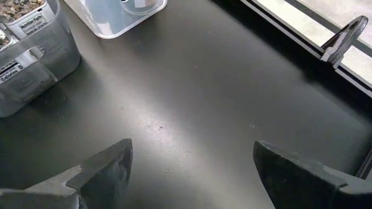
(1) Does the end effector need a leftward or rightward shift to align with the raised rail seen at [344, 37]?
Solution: Right.
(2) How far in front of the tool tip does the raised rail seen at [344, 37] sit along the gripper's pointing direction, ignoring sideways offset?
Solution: 19.5 cm.
